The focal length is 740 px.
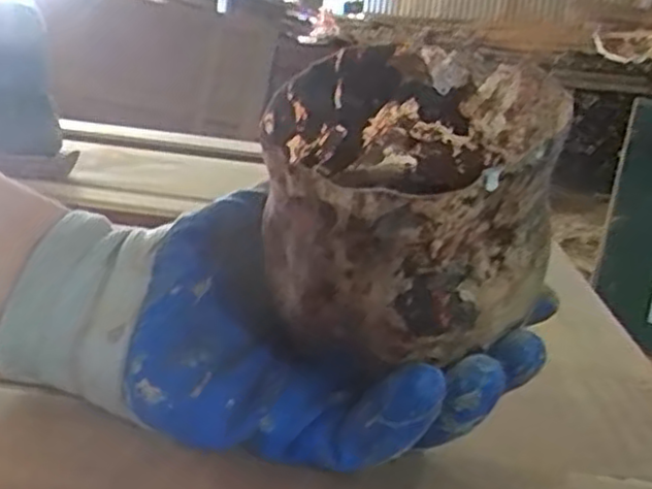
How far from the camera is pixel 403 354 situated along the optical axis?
0.720 feet

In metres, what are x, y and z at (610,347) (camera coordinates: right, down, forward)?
(0.146, 0.053, 0.379)

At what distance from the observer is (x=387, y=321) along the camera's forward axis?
0.695 ft

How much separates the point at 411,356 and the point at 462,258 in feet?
0.111

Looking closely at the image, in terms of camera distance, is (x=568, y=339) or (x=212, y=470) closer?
(x=212, y=470)

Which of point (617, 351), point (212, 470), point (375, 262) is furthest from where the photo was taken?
point (617, 351)

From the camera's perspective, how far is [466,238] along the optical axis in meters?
0.204

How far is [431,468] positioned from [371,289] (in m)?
0.078

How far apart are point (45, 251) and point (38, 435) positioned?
0.063m

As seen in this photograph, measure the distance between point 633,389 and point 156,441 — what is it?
0.692 feet

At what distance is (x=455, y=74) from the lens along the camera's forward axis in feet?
0.830

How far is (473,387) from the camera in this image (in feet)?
0.708

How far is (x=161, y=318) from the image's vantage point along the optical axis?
0.250 metres

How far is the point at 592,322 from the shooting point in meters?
0.413

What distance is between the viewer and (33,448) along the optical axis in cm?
24.2

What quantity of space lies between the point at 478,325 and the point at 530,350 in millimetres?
25

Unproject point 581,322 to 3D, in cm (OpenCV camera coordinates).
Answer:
(14.1, 4.3, 41.0)

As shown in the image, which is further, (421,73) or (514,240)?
(421,73)

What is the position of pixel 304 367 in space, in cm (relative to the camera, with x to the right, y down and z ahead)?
(-0.7, 4.2, 25.5)

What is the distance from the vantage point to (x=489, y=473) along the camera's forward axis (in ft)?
0.824

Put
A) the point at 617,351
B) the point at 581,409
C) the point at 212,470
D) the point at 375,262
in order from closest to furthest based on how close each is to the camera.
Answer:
the point at 375,262 → the point at 212,470 → the point at 581,409 → the point at 617,351

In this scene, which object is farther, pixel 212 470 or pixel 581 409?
pixel 581 409

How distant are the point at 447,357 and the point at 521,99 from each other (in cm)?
8.7
